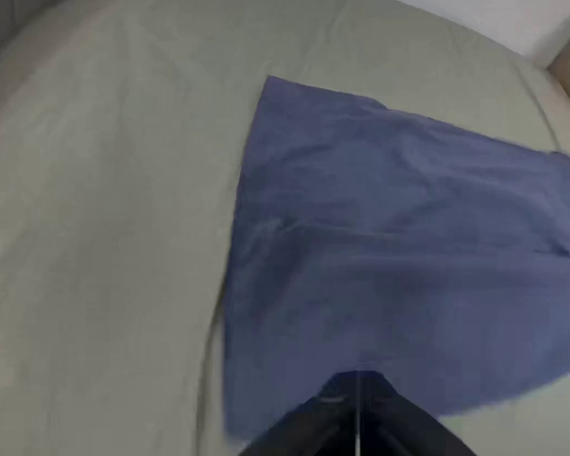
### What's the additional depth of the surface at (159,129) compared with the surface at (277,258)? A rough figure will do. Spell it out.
six centimetres

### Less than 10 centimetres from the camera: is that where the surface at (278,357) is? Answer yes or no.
no

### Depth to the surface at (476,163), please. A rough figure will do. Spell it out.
thirty-four centimetres

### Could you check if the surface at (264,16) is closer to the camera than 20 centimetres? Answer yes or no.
no

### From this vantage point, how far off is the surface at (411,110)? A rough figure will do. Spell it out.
thirty-seven centimetres

